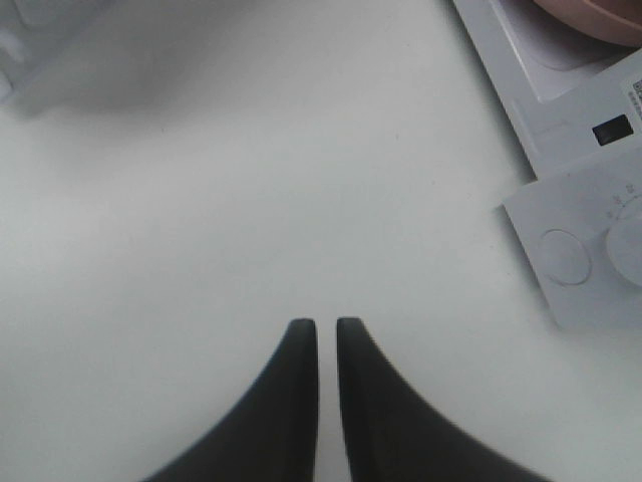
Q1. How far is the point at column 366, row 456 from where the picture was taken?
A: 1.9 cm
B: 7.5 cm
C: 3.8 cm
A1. B

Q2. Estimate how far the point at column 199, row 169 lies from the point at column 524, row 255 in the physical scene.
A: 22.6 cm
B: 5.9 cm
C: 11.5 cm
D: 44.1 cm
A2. A

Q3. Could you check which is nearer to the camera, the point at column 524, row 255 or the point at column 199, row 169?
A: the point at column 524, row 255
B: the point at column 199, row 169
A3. B

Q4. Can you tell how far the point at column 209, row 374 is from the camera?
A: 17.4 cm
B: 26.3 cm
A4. B

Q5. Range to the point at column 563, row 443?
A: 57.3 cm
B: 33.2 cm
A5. B

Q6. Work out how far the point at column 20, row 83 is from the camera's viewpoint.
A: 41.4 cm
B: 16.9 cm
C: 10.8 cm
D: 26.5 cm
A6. D

